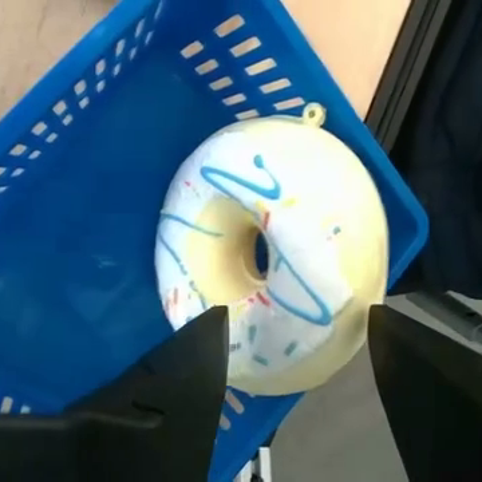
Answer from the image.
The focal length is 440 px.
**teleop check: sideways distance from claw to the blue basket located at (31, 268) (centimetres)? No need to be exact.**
left: 9 centimetres

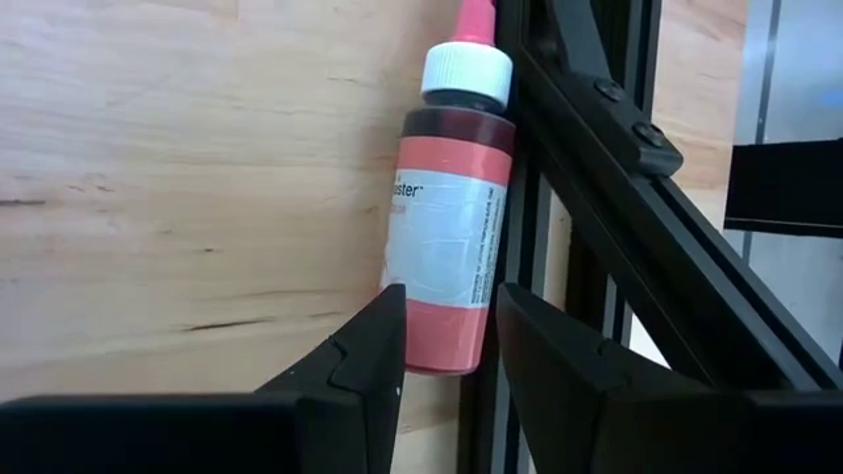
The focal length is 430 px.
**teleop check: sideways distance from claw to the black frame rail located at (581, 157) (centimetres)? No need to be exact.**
right: 4 centimetres

